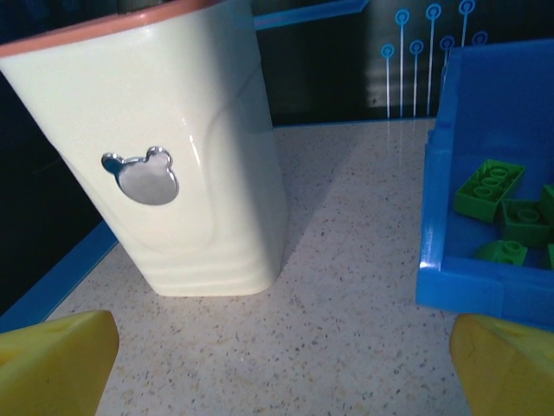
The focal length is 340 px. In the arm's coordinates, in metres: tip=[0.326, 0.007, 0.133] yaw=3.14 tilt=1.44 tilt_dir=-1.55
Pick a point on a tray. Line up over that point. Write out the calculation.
Tray: at (441, 290)
Going straight down, the gripper lands: below the image
Offset right in the image ≈ 0.078 m
Offset up in the image ≈ 0.074 m
Image right, in the arm's axes = (cos(yaw), sin(yaw)) = (cos(3.14), sin(3.14)) = (-1.000, 0.002)
Image up, in the arm's axes = (-sin(yaw), cos(yaw)) = (-0.002, -1.000)
Move = offset right × image right + offset up × image up = 0.078 × (-1.000, 0.002) + 0.074 × (-0.002, -1.000) = (-0.078, -0.074) m
Target = tip + move = (0.326, 0.007) + (-0.078, -0.074) = (0.248, -0.067) m
Distance to move = √((-0.078)² + (-0.074)²) = 0.108 m
Lined up to begin with (within 0.02 m)? 0.108 ≥ 0.02, so no
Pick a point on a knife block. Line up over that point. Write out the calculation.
Knife block: at (174, 156)
Going straight down, the gripper lands: below the image
Offset right in the image ≈ -0.063 m
Offset up in the image ≈ 0.121 m
Image right, in the arm's axes = (cos(yaw), sin(yaw)) = (cos(3.14), sin(3.14)) = (-1.000, 0.002)
Image up, in the arm's axes = (-sin(yaw), cos(yaw)) = (-0.002, -1.000)
Move = offset right × image right + offset up × image up = -0.063 × (-1.000, 0.002) + 0.121 × (-0.002, -1.000) = (0.063, -0.121) m
Target = tip + move = (0.326, 0.007) + (0.063, -0.121) = (0.389, -0.114) m
Distance to move = √(0.063² + (-0.121)²) = 0.136 m
Lined up to begin with (within 0.02 m)? 0.136 ≥ 0.02, so no
